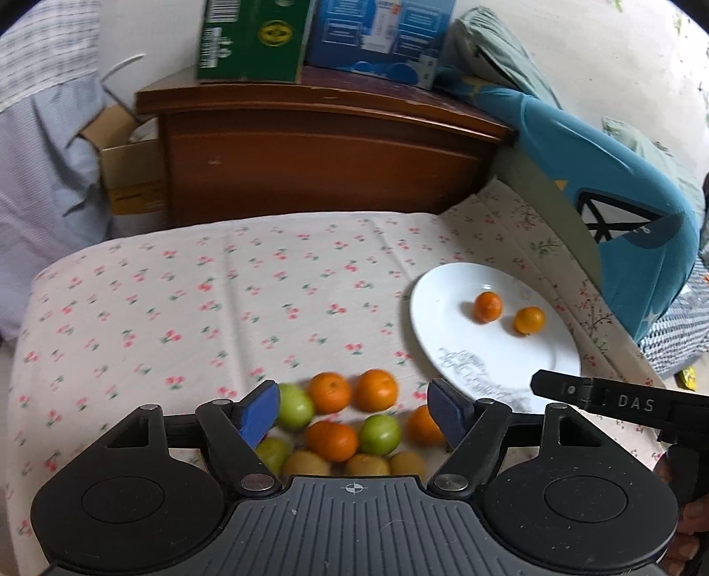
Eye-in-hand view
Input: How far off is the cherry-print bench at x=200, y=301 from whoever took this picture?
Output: 27.8 centimetres or so.
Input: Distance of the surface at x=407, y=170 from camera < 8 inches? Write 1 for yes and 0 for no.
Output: 0
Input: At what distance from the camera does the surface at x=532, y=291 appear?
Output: Roughly 37.1 centimetres from the viewpoint.
